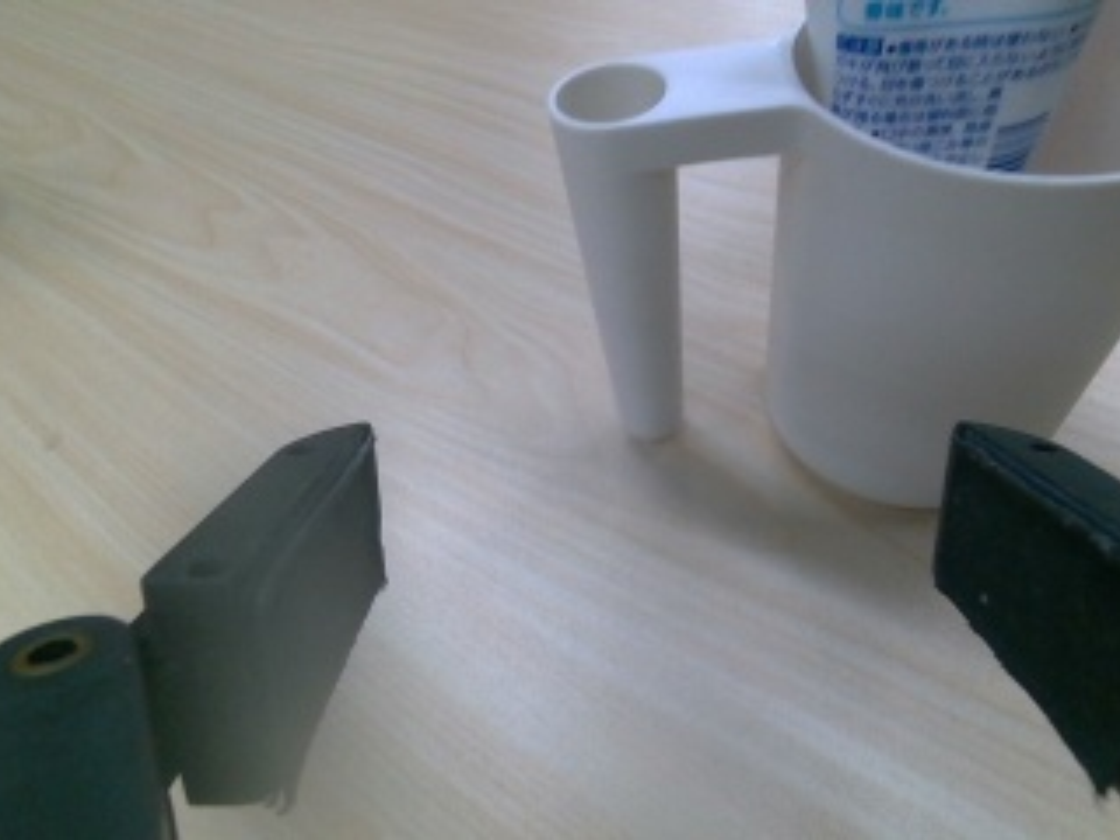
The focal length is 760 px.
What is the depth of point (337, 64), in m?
0.372
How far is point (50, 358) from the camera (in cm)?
26.3
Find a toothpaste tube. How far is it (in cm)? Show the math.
Position in the image: (943, 71)
Edge pixels: (820, 85), (1062, 85)
Span in pixels = 1062 - 820 = 242 px
Actual span ≈ 3.8 cm
Depth = focal length × actual span / span in pixels = 760 × 3.8 / 242 = 11.9 cm
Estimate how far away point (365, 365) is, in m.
0.240
